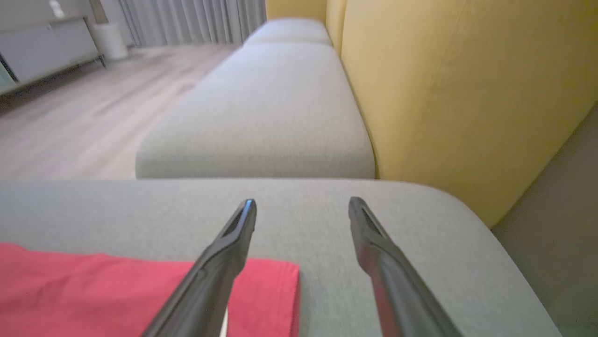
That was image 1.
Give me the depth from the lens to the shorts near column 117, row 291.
7.8 in from the camera.
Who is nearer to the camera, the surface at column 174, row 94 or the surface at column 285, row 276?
The surface at column 285, row 276, I think.
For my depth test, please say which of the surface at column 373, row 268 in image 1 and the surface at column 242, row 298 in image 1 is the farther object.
The more distant is the surface at column 242, row 298 in image 1.
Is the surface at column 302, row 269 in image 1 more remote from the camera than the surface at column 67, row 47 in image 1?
no
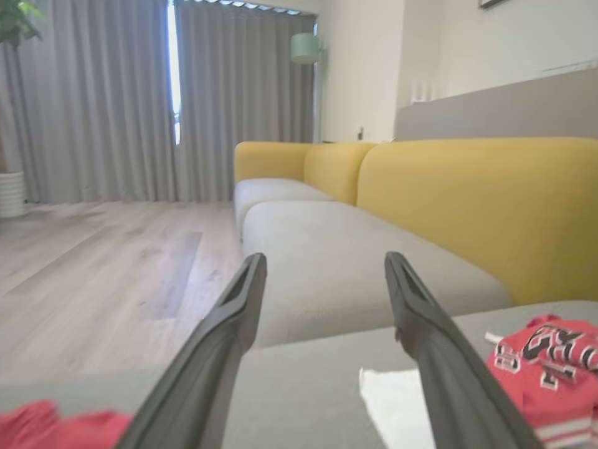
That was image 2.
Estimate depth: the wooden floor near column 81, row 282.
About 55.7 in.
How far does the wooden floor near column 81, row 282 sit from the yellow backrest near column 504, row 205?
I get 66.0 in.
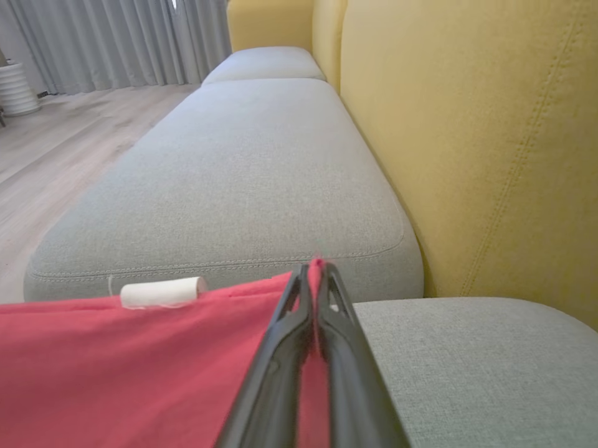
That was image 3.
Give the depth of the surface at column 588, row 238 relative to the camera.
Its depth is about 12.2 in.
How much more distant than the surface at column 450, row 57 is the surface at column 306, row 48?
Roughly 73.3 in.
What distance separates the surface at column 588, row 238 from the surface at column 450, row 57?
It's about 10.2 in.
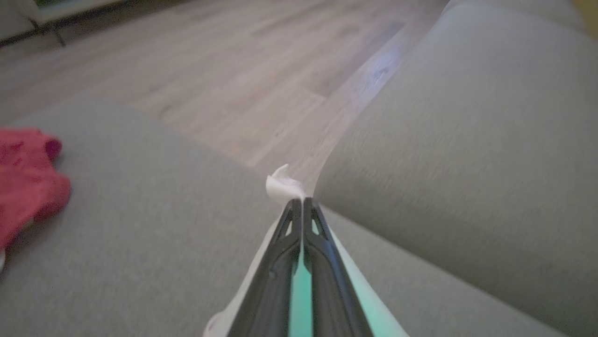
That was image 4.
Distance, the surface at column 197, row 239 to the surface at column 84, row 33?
~76.9 in
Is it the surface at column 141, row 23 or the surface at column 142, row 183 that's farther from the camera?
I'd go with the surface at column 141, row 23.
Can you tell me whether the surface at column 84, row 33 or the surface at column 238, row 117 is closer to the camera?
The surface at column 238, row 117 is nearer.
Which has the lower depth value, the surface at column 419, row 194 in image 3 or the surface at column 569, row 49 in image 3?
Looks like the surface at column 569, row 49 in image 3.
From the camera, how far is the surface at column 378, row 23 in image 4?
Around 61.8 in.
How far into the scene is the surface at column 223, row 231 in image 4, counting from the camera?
About 8.4 in from the camera.
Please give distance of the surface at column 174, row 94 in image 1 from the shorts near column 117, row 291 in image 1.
Straight line: 70.9 in.
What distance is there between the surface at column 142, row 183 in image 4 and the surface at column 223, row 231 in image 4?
I get 4.4 in.
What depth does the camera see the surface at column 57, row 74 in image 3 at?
Approximately 120.3 in.
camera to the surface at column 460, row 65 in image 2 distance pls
Somewhere near 64.2 in.
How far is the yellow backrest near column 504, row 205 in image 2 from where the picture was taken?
Looks like 28.6 in.
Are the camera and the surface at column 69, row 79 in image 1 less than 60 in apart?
no
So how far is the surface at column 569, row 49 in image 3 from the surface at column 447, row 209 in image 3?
Around 7.5 in.
